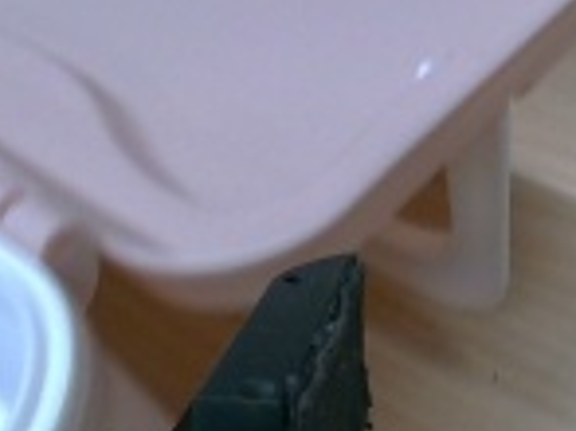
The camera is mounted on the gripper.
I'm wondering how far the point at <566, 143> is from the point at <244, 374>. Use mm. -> 224 millimeters
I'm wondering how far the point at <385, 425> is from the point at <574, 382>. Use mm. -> 54 millimeters
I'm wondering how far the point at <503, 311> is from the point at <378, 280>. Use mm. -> 41 millimeters
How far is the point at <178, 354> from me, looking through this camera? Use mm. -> 267 millimeters
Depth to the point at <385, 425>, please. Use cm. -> 23.7 centimeters
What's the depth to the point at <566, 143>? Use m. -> 0.275 meters
